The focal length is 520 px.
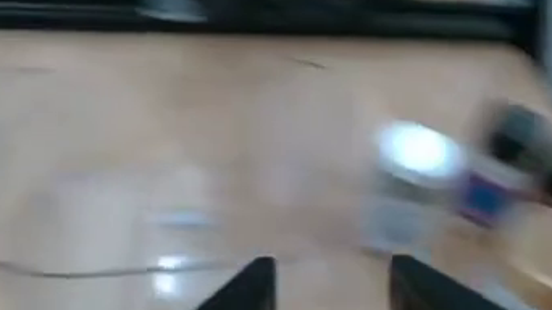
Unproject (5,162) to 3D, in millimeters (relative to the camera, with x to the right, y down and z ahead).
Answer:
(-232, 7, 449)

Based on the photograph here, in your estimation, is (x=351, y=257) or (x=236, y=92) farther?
(x=236, y=92)

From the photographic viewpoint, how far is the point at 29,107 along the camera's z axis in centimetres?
49.7

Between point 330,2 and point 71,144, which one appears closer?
point 71,144

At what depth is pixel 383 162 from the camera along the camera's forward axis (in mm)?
375

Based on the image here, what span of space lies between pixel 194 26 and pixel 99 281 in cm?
33.3

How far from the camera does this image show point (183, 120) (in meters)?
0.499

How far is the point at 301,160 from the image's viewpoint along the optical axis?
18.72 inches

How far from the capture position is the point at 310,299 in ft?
1.236

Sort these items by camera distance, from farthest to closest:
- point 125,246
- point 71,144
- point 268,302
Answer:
point 71,144
point 125,246
point 268,302

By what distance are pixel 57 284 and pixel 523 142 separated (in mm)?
346

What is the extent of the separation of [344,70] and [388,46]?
3.03 inches

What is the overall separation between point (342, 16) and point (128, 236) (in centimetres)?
36.6

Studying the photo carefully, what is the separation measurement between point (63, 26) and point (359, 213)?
0.393 metres

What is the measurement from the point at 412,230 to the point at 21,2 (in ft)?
1.642

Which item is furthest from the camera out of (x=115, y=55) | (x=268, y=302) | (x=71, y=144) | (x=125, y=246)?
(x=115, y=55)

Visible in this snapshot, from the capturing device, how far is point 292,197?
44.1 centimetres

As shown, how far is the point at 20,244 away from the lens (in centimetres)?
39.3

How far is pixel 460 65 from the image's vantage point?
60.2cm

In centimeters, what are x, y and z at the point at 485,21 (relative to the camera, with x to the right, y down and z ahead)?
(25.9, -16.5, 65.2)

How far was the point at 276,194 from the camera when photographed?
443 mm

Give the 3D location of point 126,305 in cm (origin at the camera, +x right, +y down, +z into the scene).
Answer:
(-10.5, 10.6, 36.4)
